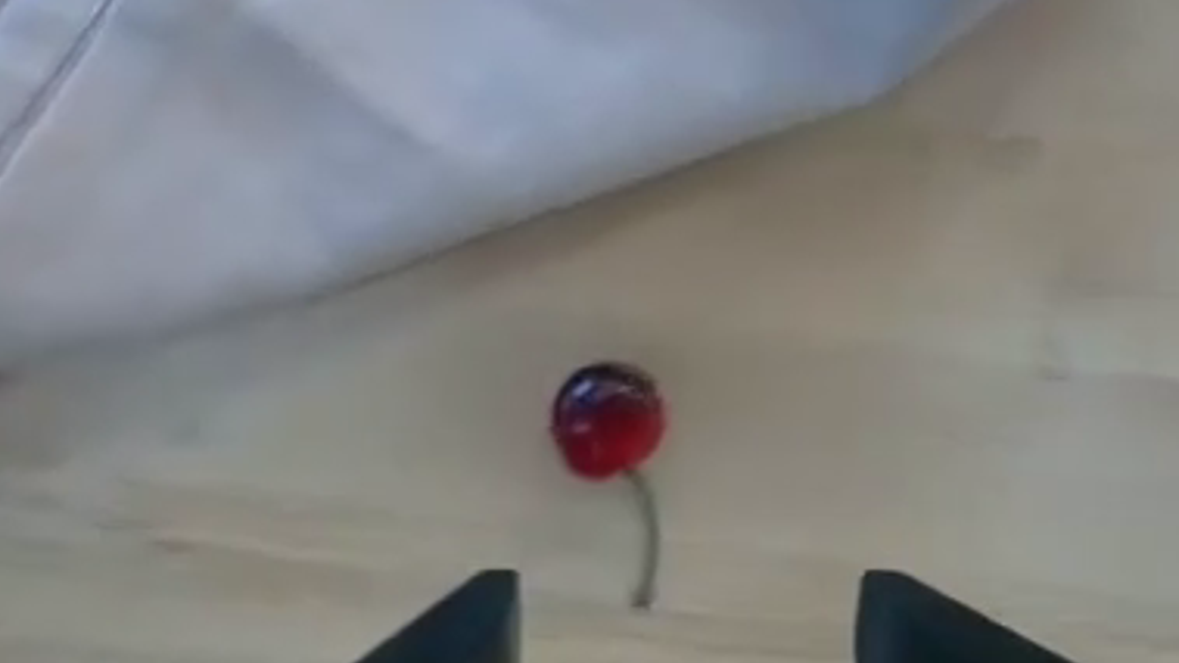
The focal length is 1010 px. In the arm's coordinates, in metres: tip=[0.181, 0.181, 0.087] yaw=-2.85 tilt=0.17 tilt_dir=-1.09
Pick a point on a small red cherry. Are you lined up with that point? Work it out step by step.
Small red cherry: at (605, 421)
Spot straight below the gripper: (684, 447)
Offset right in the image ≈ -0.016 m
Offset up in the image ≈ 0.008 m
Image right, in the arm's axes = (cos(yaw), sin(yaw)) = (cos(-2.85), sin(-2.85)) = (-0.958, -0.287)
Image up, in the arm's axes = (-sin(yaw), cos(yaw)) = (0.287, -0.958)
Move = offset right × image right + offset up × image up = -0.016 × (-0.958, -0.287) + 0.008 × (0.287, -0.958) = (0.018, -0.003) m
Goal = tip + move = (0.181, 0.181) + (0.018, -0.003) = (0.199, 0.178) m
Length of the move = √(0.018² + (-0.003)²) = 0.018 m
Lined up (within 0.02 m)? 0.018 < 0.02, so yes
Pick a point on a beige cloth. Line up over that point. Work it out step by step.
Beige cloth: at (293, 76)
Spot straight below the gripper: (684, 447)
Offset right in the image ≈ -0.071 m
Offset up in the image ≈ 0.072 m
Image right, in the arm's axes = (cos(yaw), sin(yaw)) = (cos(-2.85), sin(-2.85)) = (-0.958, -0.287)
Image up, in the arm's axes = (-sin(yaw), cos(yaw)) = (0.287, -0.958)
Move = offset right × image right + offset up × image up = -0.071 × (-0.958, -0.287) + 0.072 × (0.287, -0.958) = (0.089, -0.049) m
Goal = tip + move = (0.181, 0.181) + (0.089, -0.049) = (0.270, 0.132) m
Length of the move = √(0.089² + (-0.049)²) = 0.102 m
Lined up before the move (within 0.02 m)? 0.102 ≥ 0.02, so no
